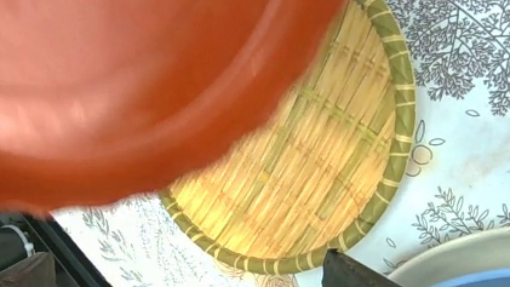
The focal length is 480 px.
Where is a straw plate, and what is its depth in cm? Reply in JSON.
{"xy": [301, 184], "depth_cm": 26.2}
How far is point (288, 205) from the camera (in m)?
0.27
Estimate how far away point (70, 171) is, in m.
0.15
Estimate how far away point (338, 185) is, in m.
0.24
